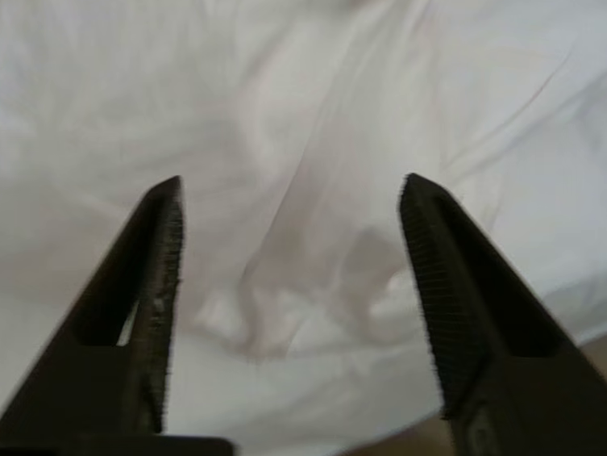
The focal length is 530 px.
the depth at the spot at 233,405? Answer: ~36.0cm
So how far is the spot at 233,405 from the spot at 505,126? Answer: ~27.6cm
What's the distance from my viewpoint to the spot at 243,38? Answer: ~30.4cm
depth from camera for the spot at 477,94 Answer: ~38.5cm
